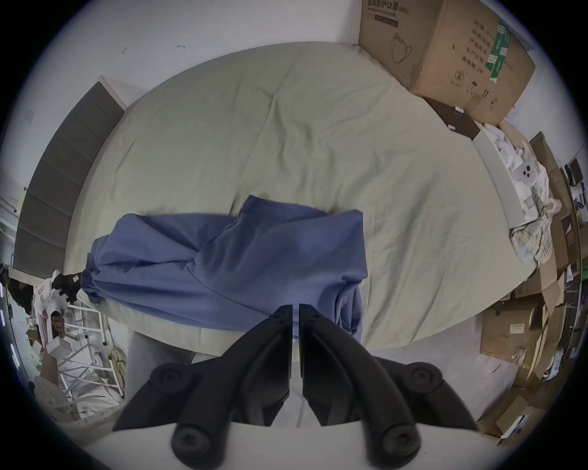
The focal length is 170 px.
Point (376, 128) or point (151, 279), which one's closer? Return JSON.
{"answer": "point (151, 279)"}
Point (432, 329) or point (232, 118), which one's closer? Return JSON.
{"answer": "point (432, 329)"}
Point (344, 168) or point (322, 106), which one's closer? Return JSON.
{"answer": "point (344, 168)"}
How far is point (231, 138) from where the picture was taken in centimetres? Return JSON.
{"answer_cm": 29.9}
